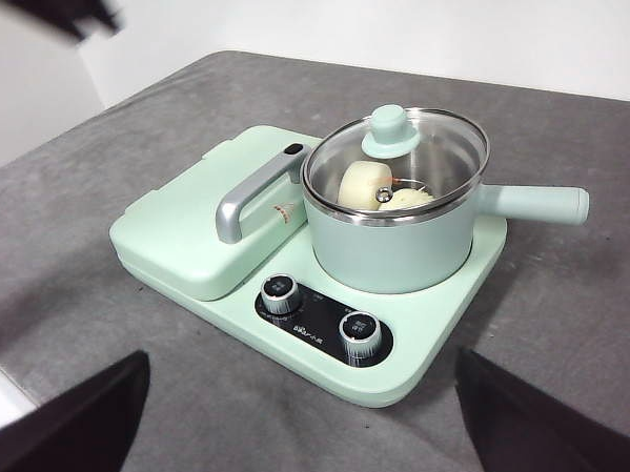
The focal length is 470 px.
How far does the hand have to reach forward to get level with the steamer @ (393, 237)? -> 246 millimetres
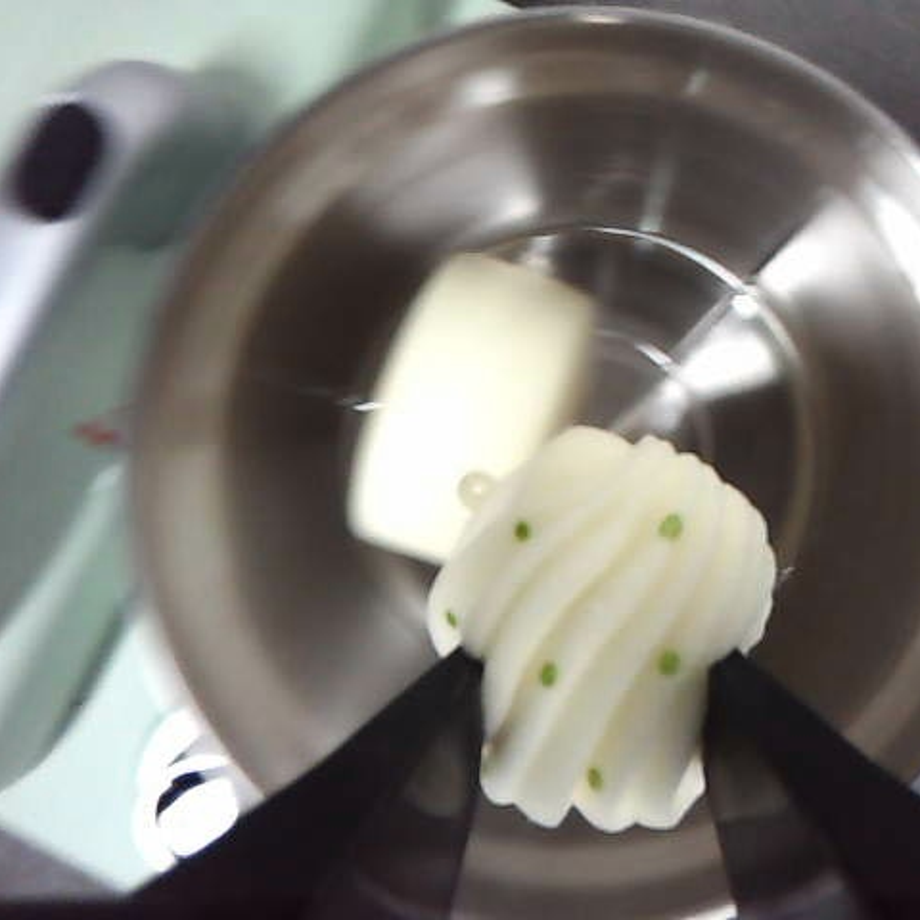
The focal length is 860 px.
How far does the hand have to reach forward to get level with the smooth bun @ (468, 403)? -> 50 millimetres
